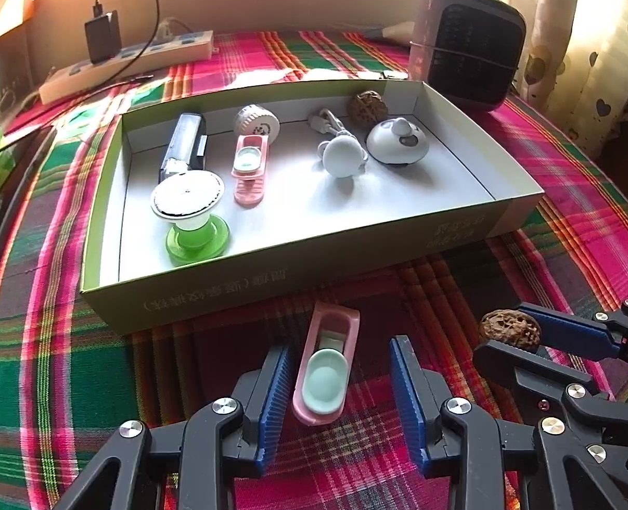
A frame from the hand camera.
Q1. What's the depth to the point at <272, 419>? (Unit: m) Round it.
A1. I'd estimate 0.08 m.

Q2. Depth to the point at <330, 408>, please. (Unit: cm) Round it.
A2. The camera is 10 cm from the point at <330, 408>.

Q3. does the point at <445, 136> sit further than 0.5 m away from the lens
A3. nope

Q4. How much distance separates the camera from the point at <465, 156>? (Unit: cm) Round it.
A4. The camera is 21 cm from the point at <465, 156>.

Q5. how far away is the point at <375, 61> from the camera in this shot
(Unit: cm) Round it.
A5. About 36 cm.

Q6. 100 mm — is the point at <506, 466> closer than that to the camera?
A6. yep

